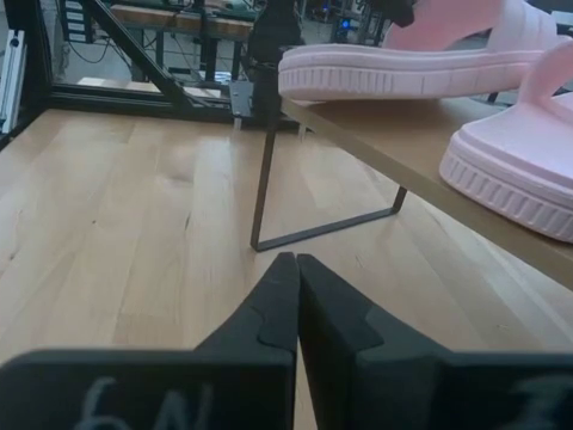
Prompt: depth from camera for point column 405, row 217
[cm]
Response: 46.4 centimeters

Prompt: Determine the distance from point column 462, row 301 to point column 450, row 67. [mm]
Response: 209 millimeters

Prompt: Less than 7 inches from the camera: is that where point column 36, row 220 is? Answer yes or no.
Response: No

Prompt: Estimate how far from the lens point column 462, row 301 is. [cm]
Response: 35.6 centimeters

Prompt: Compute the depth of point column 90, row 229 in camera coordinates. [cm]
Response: 34.4 centimeters

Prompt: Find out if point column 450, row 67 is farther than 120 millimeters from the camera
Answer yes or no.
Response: Yes

